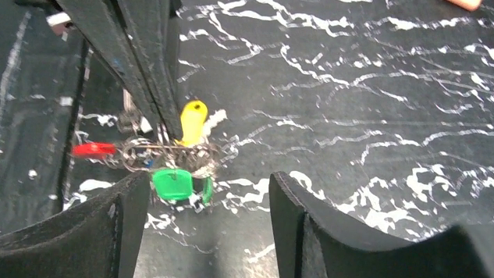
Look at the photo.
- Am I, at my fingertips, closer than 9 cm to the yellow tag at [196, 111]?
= no
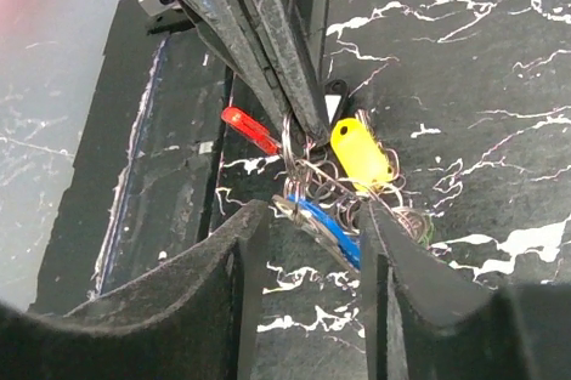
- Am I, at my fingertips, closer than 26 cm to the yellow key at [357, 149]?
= yes
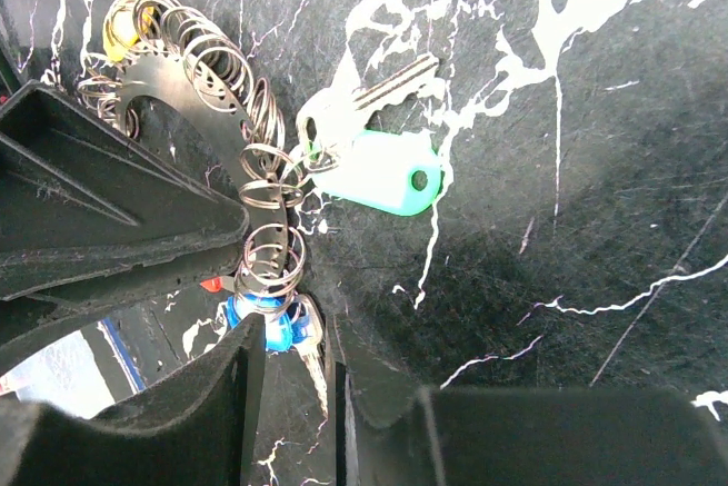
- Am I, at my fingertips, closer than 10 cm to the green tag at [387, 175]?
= yes
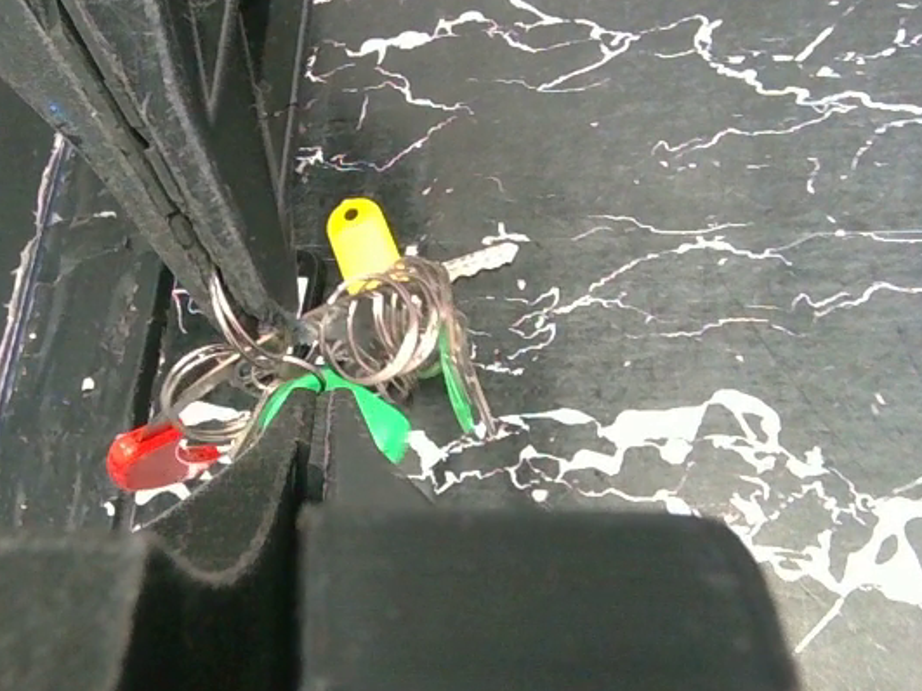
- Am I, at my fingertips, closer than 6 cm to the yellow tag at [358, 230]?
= no
